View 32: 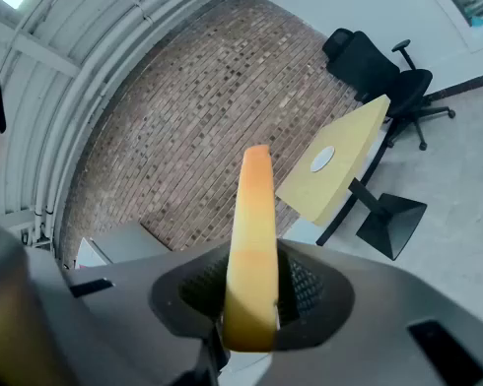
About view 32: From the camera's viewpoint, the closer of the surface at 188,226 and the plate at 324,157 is the plate at 324,157.
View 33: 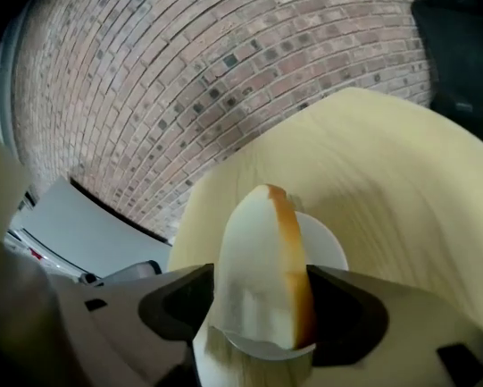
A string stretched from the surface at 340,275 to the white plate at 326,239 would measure 6.9cm.
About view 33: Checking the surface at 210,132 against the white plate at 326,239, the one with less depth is the white plate at 326,239.
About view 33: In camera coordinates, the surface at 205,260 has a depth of 22.1cm.
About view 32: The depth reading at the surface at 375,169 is 119.7cm.
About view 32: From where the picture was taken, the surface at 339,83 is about 108.1cm away.
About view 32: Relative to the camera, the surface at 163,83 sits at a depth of 113.4cm.
